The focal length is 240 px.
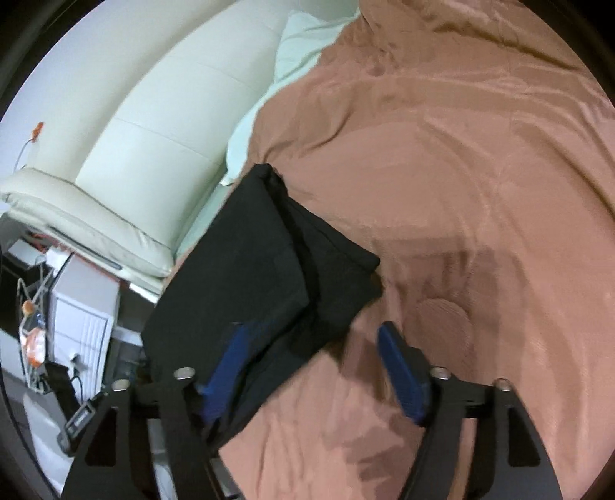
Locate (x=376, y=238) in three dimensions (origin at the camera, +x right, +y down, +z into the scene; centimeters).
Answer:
(4.8, -2.0, 16.7)

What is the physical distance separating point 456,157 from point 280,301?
18.7 cm

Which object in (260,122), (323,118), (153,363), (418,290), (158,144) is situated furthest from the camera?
(158,144)

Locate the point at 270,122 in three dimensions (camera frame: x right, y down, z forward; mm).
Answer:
(-80, -284, 404)

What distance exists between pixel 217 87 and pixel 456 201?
0.691m

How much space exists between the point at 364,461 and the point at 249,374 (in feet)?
0.397

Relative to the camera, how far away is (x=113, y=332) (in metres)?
0.389

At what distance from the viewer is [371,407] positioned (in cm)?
11.7

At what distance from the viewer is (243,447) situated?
156mm

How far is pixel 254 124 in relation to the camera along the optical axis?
436 millimetres

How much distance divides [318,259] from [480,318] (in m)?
0.129

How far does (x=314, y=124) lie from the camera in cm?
31.4

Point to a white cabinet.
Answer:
(84, 319)

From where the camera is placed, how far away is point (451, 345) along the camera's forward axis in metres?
0.106

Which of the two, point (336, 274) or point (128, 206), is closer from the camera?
point (336, 274)

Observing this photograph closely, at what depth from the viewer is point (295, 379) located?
15.8 cm

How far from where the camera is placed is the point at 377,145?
8.35 inches

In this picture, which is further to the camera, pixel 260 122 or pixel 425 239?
pixel 260 122
